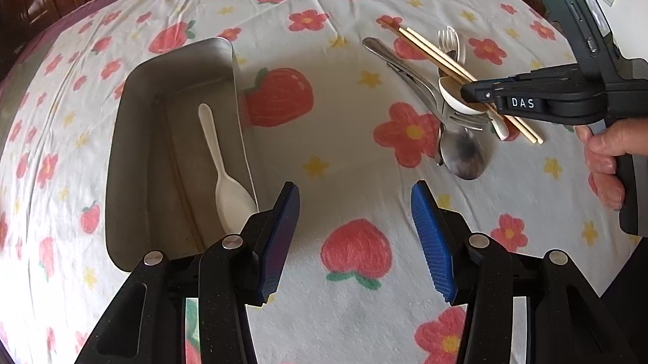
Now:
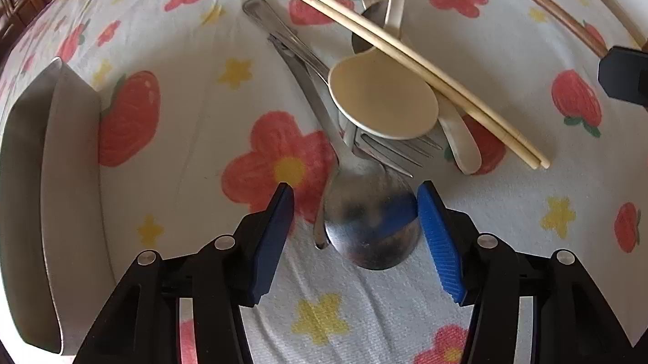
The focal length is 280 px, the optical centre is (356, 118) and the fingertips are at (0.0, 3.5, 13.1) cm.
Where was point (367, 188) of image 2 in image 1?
[462, 135]
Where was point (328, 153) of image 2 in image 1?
[435, 124]
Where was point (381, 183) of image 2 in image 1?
[466, 136]
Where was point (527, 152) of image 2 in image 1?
[530, 134]
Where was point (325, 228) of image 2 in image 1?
[441, 156]
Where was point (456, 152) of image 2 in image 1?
[496, 127]
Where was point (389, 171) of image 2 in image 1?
[469, 130]
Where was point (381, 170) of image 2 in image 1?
[465, 130]
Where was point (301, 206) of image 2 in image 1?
[424, 149]
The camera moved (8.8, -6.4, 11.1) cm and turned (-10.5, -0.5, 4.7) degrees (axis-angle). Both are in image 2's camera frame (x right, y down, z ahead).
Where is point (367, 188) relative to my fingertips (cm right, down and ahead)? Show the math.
Same point in image 1: (462, 135)
Lens distortion: small
With the camera's turn undone = (462, 135) rotated by (10.5, 0.5, -4.7) degrees = (465, 75)
Shift in y = 75 - 188 = -113 px
Pixels from centre = 75 - 118 = -43 px
Depth = (focal length * move down - pixels from centre * move ahead) / shift = (280 * (-6.4) - (-43) * 11.1) / (-113) = (-1792 - (-477.3)) / (-113) = -1314.7 / (-113) = 11.6 cm
Right of the camera = (x - centre x) * depth / focal length = (367 - 356) * 11.6 / 280 = 0.5 cm
Down from the camera = (y - centre y) * depth / focal length = (188 - 118) * 11.6 / 280 = 2.9 cm
Offset = (right, down, depth) - fingertips = (0.5, 2.9, 11.6) - (0.0, 3.5, 13.1) = (0.5, -0.6, -1.5) cm
Would closing now pinch that exact spot? yes
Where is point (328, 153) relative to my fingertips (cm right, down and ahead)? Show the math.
Same point in image 1: (435, 124)
Lens distortion: small
With the camera's turn undone = (435, 124) rotated by (10.5, 0.5, -4.7) degrees = (437, 66)
Shift in x = 437 - 328 = 109 px
Pixels from centre = 437 - 356 = 81 px
Depth = (focal length * move right - pixels from centre * move ahead) / shift = (280 * 8.8 - 81 * 11.1) / 109 = (2464 - 899.1) / 109 = 1564.9 / 109 = 14.4 cm
Right of the camera = (x - centre x) * depth / focal length = (328 - 356) * 14.4 / 280 = -1.4 cm
Down from the camera = (y - centre y) * depth / focal length = (153 - 118) * 14.4 / 280 = 1.8 cm
Offset = (right, down, depth) - fingertips = (-1.4, 1.8, 14.4) - (0.0, 3.5, 13.1) = (-1.4, -1.7, 1.3) cm
Would closing now pinch that exact spot? no
